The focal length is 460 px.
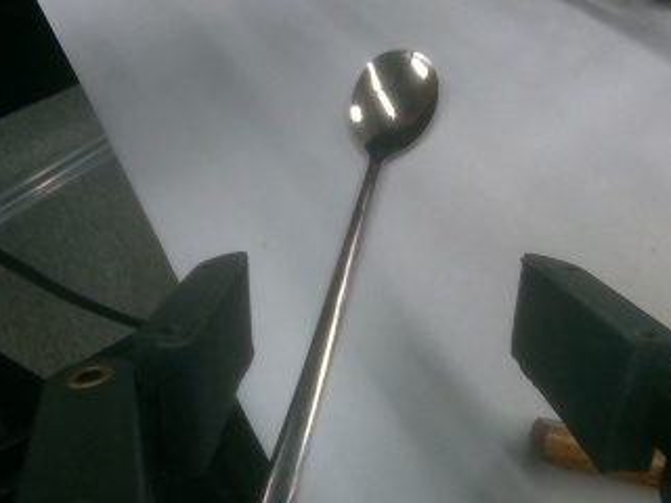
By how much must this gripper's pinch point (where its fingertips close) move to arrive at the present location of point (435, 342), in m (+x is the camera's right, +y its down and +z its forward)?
(0.023, 0.023, 0.037)

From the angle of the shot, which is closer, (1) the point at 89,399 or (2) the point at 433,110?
(1) the point at 89,399

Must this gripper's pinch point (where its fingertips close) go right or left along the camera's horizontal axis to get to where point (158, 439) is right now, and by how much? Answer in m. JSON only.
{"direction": "left", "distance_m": 0.035}

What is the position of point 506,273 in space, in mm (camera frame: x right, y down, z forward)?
(59, 8, 157)

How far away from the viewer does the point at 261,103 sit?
215mm

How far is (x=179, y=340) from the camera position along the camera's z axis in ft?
0.217

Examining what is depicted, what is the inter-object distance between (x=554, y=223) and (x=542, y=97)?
62 mm

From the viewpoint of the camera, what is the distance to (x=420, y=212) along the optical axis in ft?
0.571

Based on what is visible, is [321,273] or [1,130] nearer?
[321,273]

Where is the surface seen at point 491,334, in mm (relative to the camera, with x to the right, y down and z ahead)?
(51, 27, 148)

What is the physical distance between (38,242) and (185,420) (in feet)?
3.948

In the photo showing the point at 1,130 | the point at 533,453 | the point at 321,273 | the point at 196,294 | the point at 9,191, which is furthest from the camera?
the point at 1,130

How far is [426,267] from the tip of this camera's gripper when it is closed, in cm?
5.6

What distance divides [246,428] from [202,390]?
0.087 m

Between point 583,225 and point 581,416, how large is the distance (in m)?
0.102

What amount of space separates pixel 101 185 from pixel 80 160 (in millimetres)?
117

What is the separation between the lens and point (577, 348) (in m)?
0.078

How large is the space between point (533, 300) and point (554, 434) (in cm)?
4.9

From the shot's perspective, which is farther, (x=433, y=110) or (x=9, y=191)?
(x=9, y=191)

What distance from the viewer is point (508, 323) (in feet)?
0.488

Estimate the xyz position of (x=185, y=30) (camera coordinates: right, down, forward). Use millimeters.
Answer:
(-82, -122, 251)

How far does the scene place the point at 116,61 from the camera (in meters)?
0.247

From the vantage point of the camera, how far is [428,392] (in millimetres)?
143

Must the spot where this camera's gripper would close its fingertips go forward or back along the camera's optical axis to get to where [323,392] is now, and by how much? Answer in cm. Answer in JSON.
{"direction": "forward", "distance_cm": 3.6}

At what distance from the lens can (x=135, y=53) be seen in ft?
0.815

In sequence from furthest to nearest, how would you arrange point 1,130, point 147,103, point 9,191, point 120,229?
point 1,130, point 9,191, point 120,229, point 147,103

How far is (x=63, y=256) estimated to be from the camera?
1.033m
